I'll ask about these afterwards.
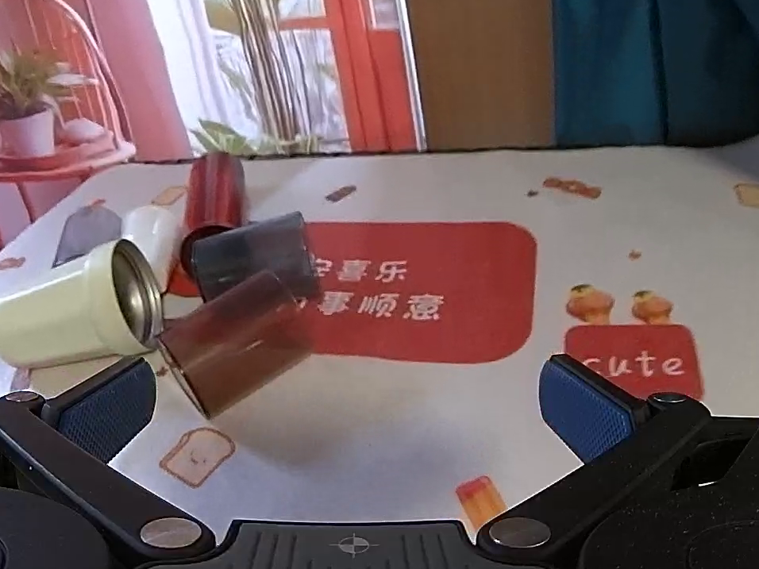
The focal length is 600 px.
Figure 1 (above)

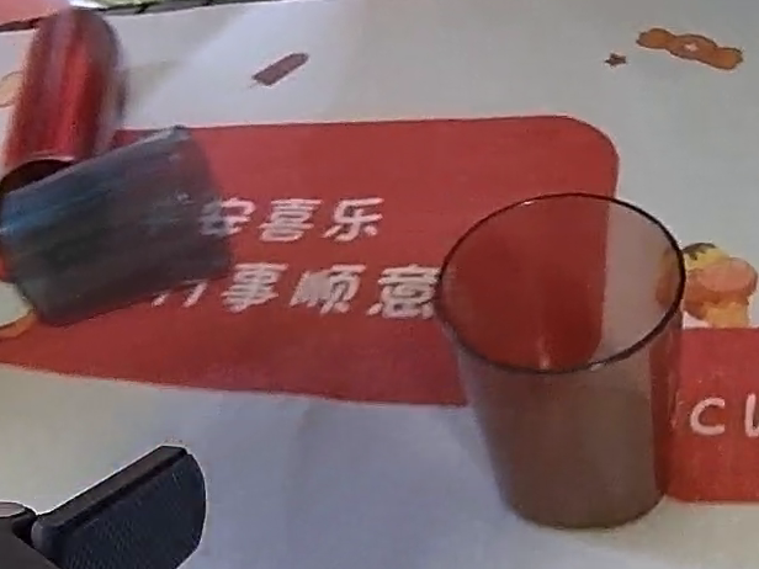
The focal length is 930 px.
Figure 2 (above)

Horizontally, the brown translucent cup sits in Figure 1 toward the left.
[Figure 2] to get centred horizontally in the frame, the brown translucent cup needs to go left.
